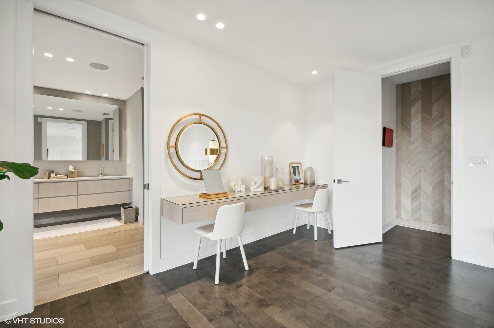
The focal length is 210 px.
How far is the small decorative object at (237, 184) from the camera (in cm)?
281.2
